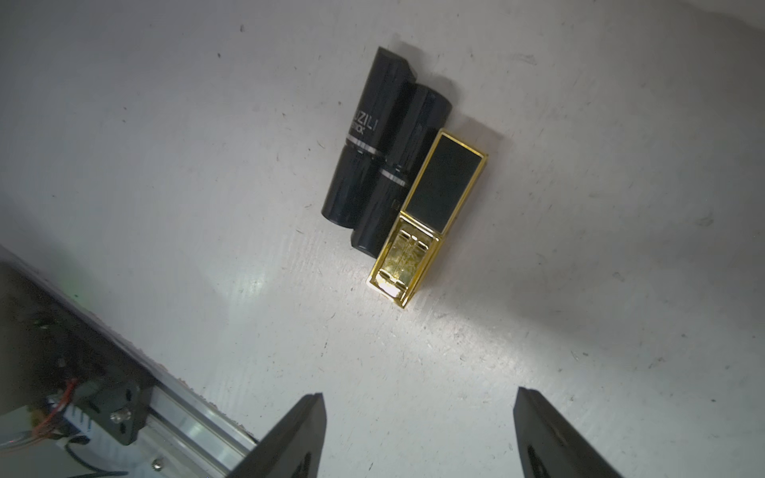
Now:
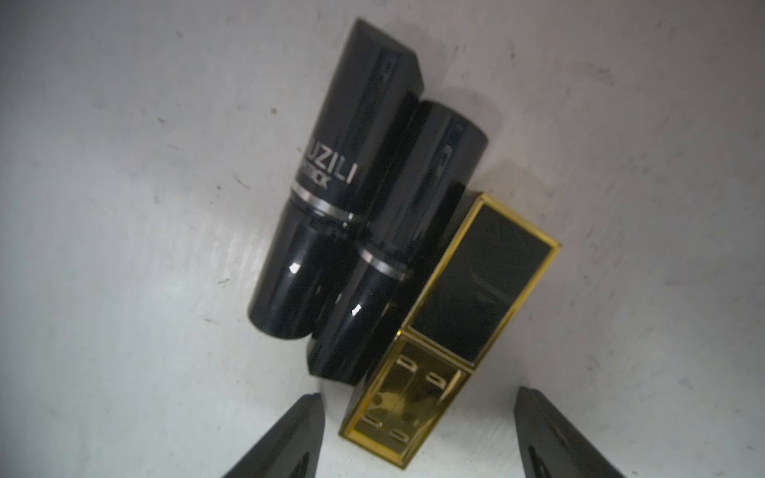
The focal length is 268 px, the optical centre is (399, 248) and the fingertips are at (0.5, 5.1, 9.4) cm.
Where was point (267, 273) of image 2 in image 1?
[332, 187]
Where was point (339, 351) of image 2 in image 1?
[368, 231]
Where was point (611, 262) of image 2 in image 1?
[547, 182]
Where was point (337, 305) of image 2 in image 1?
[368, 205]
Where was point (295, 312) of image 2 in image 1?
[346, 211]
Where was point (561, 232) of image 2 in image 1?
[510, 163]
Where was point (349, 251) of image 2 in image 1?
[375, 174]
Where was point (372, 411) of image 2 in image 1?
[386, 266]
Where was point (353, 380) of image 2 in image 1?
[375, 249]
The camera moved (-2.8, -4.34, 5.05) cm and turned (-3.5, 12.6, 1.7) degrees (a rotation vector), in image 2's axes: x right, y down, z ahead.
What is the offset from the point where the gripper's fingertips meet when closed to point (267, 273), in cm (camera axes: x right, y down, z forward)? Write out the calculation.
In image 1: (332, 187)
Lens distortion: small, but non-square pixels can throw off triangulation
Depth by eye ≈ 7.5 cm
Right of the camera = (x - centre x) · depth / focal length = (267 - 399) · 7.5 / 268 = -3.7 cm
Down from the camera = (y - centre y) · depth / focal length = (273 - 248) · 7.5 / 268 = 0.7 cm
Offset = (right, down, depth) - fingertips = (-3.7, 0.7, 7.5) - (0.5, 5.1, 9.4) = (-4.2, -4.4, -1.9) cm
Is that point where the fingertips would close? no
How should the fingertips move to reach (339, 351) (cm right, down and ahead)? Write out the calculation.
In image 1: (368, 231)
Lens distortion: small
With the camera's turn undone = (368, 231) rotated by (3.5, -12.6, -1.7) degrees = (305, 215)
Parallax in y = 215 - 351 = -136 px
Pixels from centre = 215 - 248 = -33 px
Depth = (focal length · move down - pixels from centre · move ahead) / parallax = (268 · (-4.34) - (-33) · 5.05) / (-136) = (-1163.12 - (-166.65)) / (-136) = -996.47 / (-136) = 7.3 cm
Right of the camera ≈ -1.7 cm
Down from the camera ≈ 2.6 cm
Offset = (right, down, depth) - fingertips = (-1.7, 2.6, 7.3) - (0.5, 5.1, 9.4) = (-2.2, -2.5, -2.1) cm
Is that point where the fingertips would close? no
